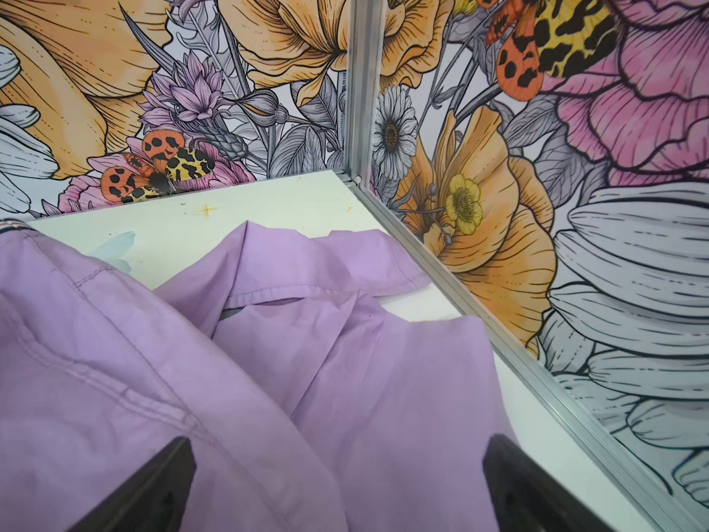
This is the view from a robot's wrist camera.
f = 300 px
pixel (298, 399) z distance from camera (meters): 0.203
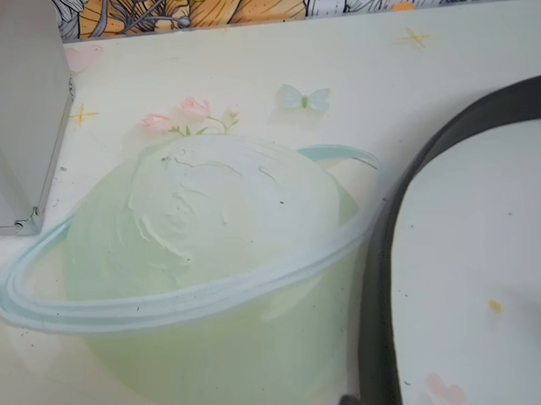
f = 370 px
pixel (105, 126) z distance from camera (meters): 0.286
